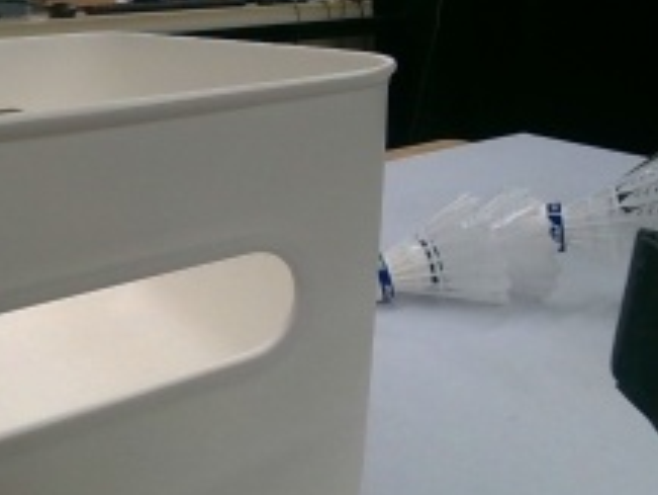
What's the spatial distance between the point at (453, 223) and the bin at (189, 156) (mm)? approx. 256 millimetres
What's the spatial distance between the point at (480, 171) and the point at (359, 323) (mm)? approx. 474 millimetres
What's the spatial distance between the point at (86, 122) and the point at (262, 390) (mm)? approx. 81 millimetres
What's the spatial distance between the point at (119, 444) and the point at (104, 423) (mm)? approx. 7 millimetres
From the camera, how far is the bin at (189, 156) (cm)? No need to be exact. approx. 13 centimetres
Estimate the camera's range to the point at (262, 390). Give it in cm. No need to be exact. approx. 16 centimetres
